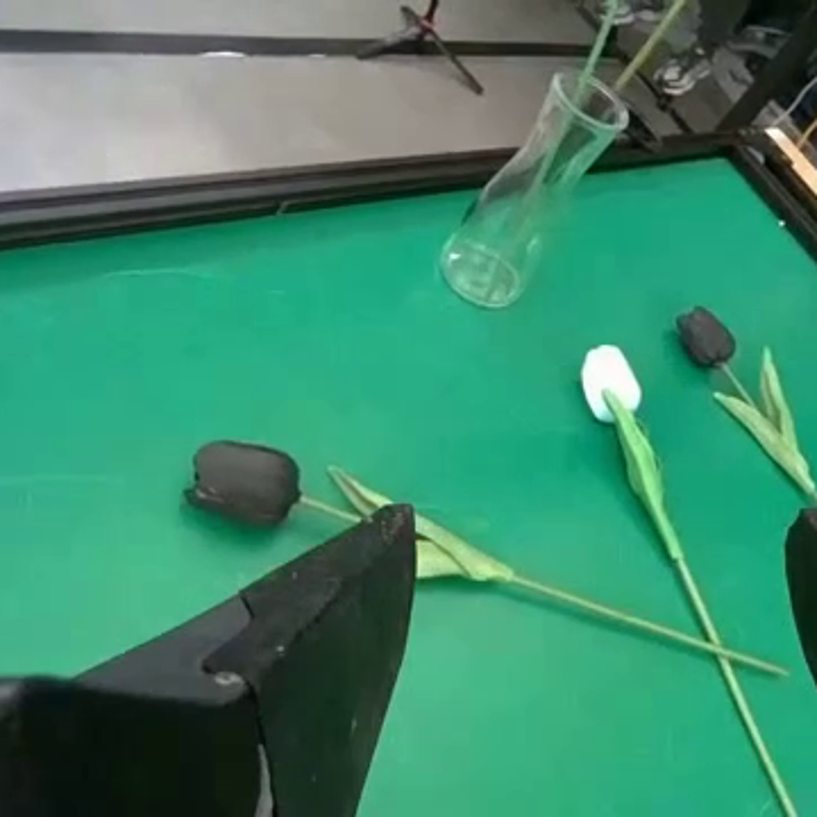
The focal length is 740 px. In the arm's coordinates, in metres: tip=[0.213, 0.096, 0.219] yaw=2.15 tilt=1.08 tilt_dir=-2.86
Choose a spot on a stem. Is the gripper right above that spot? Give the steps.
Stem: at (548, 591)
Spot straight below the gripper: (240, 805)
Offset right in the image: about 0.135 m
Offset up in the image: about 0.112 m
Image right, in the arm's axes = (cos(yaw), sin(yaw)) = (cos(2.15), sin(2.15)) = (-0.547, 0.837)
Image up, in the arm's axes = (-sin(yaw), cos(yaw)) = (-0.837, -0.547)
Move = offset right * image right + offset up * image up = 0.135 * (-0.547, 0.837) + 0.112 * (-0.837, -0.547) = (-0.168, 0.052) m
Goal = tip + move = (0.213, 0.096) + (-0.168, 0.052) = (0.045, 0.148) m
Length of the move = sqrt((-0.168)^2 + 0.052^2) = 0.176 m
Lined up (within 0.02 m)? 0.176 >= 0.02, so no
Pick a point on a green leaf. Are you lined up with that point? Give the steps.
Green leaf: at (448, 557)
Spot straight below the gripper: (240, 805)
Offset right in the image: about 0.074 m
Offset up in the image: about 0.114 m
Image right, in the arm's axes = (cos(yaw), sin(yaw)) = (cos(2.15), sin(2.15)) = (-0.547, 0.837)
Image up, in the arm's axes = (-sin(yaw), cos(yaw)) = (-0.837, -0.547)
Move = offset right * image right + offset up * image up = 0.074 * (-0.547, 0.837) + 0.114 * (-0.837, -0.547) = (-0.136, 0.000) m
Goal = tip + move = (0.213, 0.096) + (-0.136, 0.000) = (0.077, 0.096) m
Length of the move = sqrt((-0.136)^2 + 0.000^2) = 0.136 m
Lined up (within 0.02 m)? 0.136 >= 0.02, so no
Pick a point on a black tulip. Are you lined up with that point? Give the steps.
Black tulip: at (246, 475)
Spot straight below the gripper: (240, 805)
Offset right in the image: about -0.030 m
Offset up in the image: about 0.122 m
Image right, in the arm's axes = (cos(yaw), sin(yaw)) = (cos(2.15), sin(2.15)) = (-0.547, 0.837)
Image up, in the arm's axes = (-sin(yaw), cos(yaw)) = (-0.837, -0.547)
Move = offset right * image right + offset up * image up = -0.030 * (-0.547, 0.837) + 0.122 * (-0.837, -0.547) = (-0.086, -0.092) m
Goal = tip + move = (0.213, 0.096) + (-0.086, -0.092) = (0.127, 0.004) m
Length of the move = sqrt((-0.086)^2 + (-0.092)^2) = 0.126 m
Lined up (within 0.02 m)? 0.126 >= 0.02, so no
